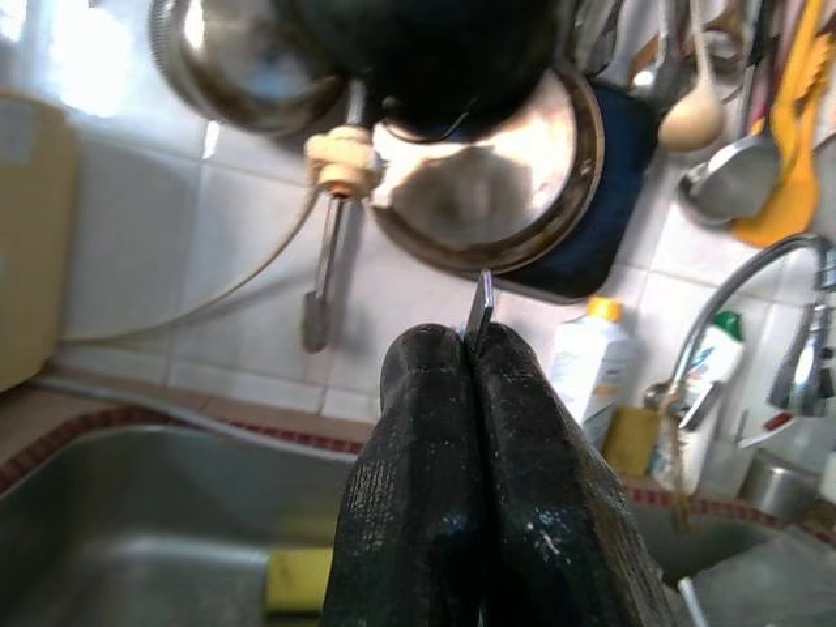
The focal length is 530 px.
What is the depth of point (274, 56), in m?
0.482
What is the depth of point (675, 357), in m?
0.712
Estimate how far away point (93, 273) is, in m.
0.594
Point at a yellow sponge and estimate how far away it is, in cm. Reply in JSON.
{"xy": [297, 571], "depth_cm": 56.1}
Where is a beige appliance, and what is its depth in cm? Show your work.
Location: (39, 149)
Endpoints: (38, 102), (38, 370)
Apparent span = 370 - 102 = 268 px
True span ≈ 26.0 cm
Distance = focal length × true span / apparent span = 530 × 26.0 / 268 = 51.4 cm
